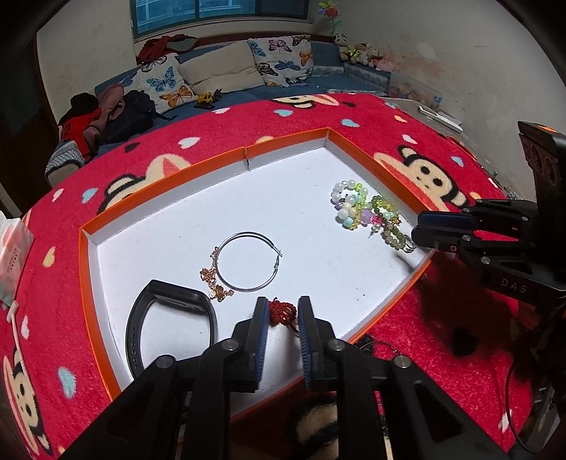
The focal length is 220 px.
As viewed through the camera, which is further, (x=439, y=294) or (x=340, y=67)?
(x=340, y=67)

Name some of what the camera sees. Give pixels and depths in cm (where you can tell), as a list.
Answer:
- red knotted charm (282, 312): 14.2 cm
- orange-rimmed white tray (198, 166): 18.6 cm
- gold chain (214, 280)
- silver hoop (248, 262)
- black wristband (170, 329): 13.2 cm
- red monkey-print cloth (301, 113): 31.9 cm

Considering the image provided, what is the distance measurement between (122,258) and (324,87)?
1.785 m

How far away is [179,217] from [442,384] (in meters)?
0.277

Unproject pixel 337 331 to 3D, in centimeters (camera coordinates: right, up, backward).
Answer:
(3.9, -6.1, -14.3)

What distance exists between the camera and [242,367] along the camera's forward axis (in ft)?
0.228

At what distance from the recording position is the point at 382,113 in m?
0.364

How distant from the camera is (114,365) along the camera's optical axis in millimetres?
99

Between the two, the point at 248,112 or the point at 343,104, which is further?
the point at 343,104

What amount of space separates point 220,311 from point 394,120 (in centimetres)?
46.0

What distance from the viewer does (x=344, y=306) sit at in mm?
154

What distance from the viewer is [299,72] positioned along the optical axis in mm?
1418

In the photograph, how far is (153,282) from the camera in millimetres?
124

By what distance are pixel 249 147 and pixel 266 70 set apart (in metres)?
1.670

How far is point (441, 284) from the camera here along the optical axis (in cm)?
17.0

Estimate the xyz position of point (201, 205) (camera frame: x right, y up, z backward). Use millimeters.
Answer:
(-78, 38, -193)

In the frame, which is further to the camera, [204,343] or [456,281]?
[456,281]

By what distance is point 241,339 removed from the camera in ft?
0.297
